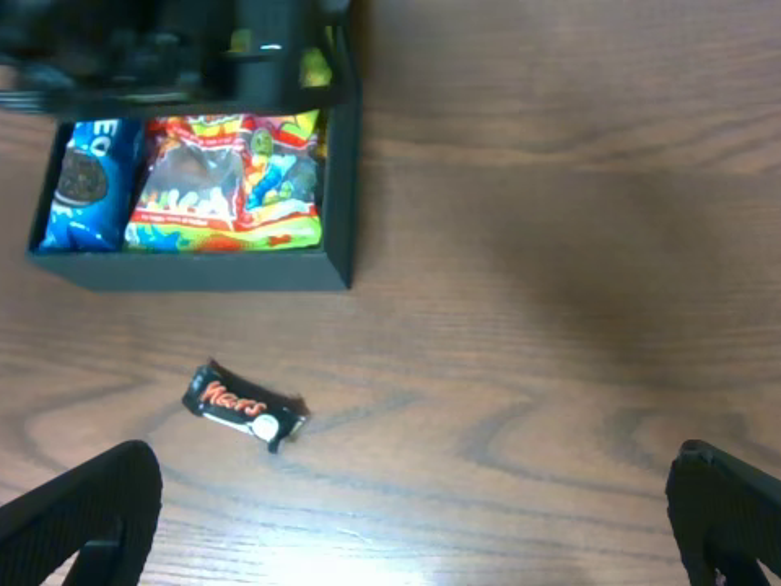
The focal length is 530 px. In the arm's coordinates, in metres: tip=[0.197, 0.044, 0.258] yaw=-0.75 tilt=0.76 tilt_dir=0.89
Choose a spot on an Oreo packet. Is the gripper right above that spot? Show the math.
Oreo packet: at (101, 155)
Where the gripper would land: (441, 477)
Gap right in the picture: about -0.217 m
Gap up in the picture: about 0.198 m
Picture right, in the arm's axes = (cos(yaw), sin(yaw)) = (cos(-0.75), sin(-0.75)) = (0.732, -0.682)
Picture up, in the arm's axes = (-sin(yaw), cos(yaw)) = (0.682, 0.732)
Move = gap right * picture right + gap up * picture up = -0.217 * (0.732, -0.682) + 0.198 * (0.682, 0.732) = (-0.024, 0.293) m
Goal = tip + move = (0.197, 0.044) + (-0.024, 0.293) = (0.173, 0.337) m
Length of the move = sqrt((-0.024)^2 + 0.293^2) = 0.294 m
Lined up (within 0.02 m)? 0.294 >= 0.02, so no
